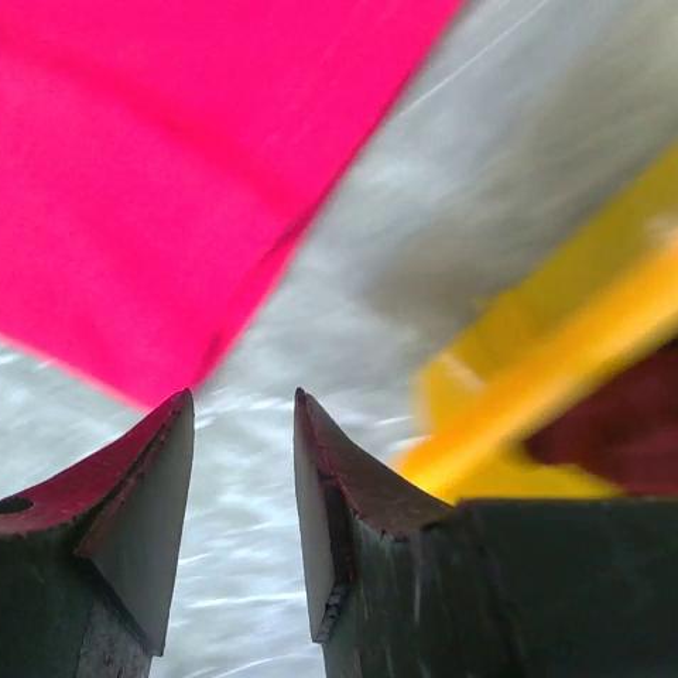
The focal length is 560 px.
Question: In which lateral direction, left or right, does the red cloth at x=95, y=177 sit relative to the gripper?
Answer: Left

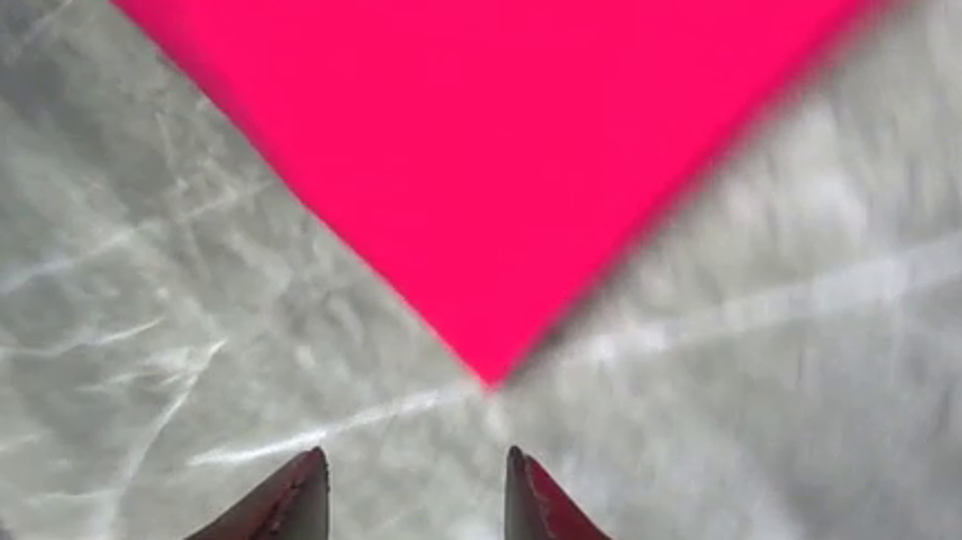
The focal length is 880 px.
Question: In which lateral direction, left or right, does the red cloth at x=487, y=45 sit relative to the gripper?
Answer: Right

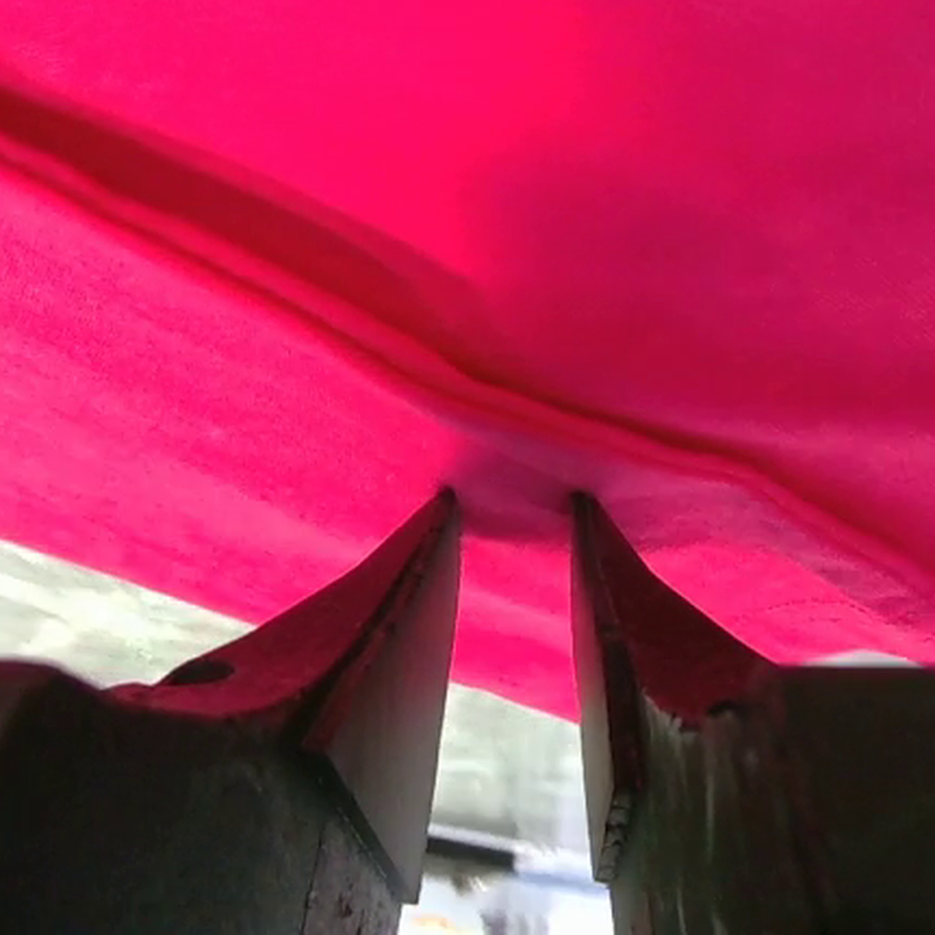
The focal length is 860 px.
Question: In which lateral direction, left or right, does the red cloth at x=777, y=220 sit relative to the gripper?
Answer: Right

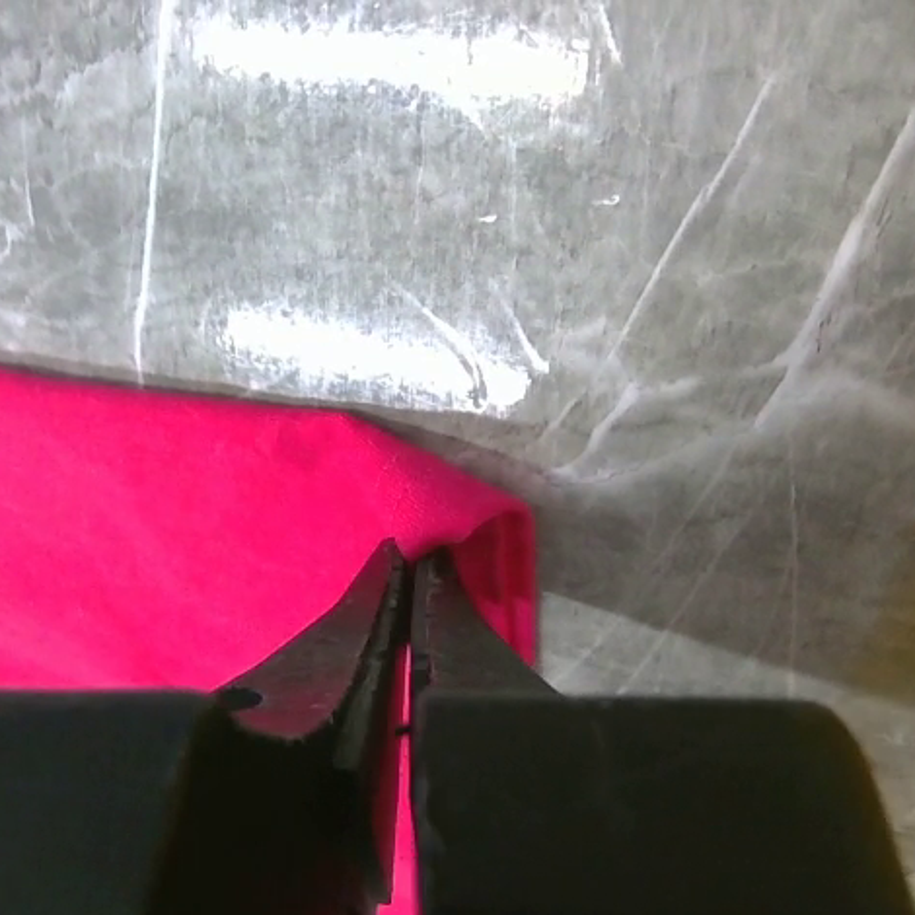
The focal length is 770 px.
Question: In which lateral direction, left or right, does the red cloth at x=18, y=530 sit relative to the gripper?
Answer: Left

